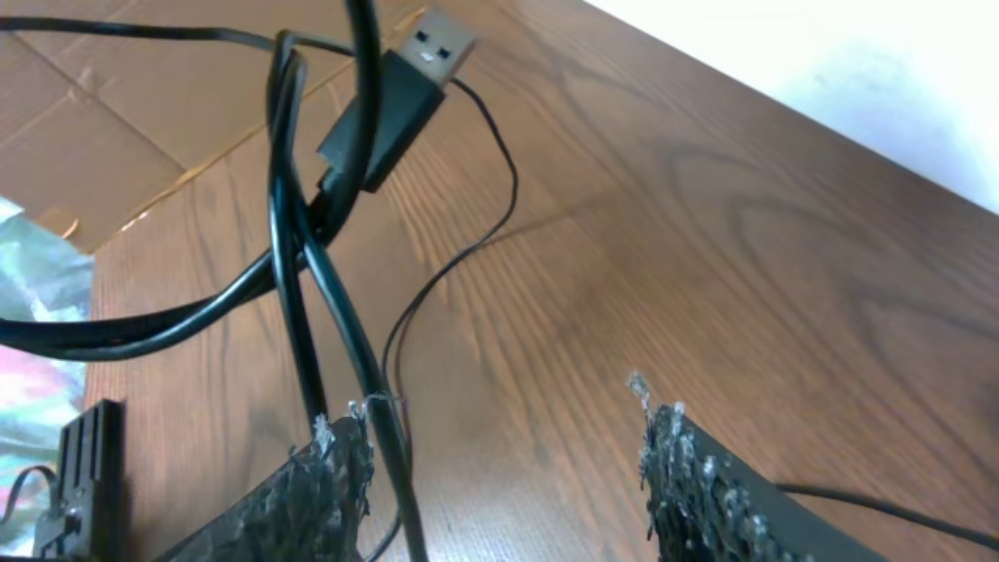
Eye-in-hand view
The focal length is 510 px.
What is the forward (approach-axis) distance from the jaw tips to the black USB plug?
1: 7.6 inches 2: 1.6 inches 3: 4.5 inches 4: 2.7 inches
=> 2
Before approaching the black USB plug, how far must I move horizontally and vertically to be lined up?
1: 0.6 inches to the left / 2.7 inches down 2: 0.6 inches to the left / 2.7 inches up
=> 2
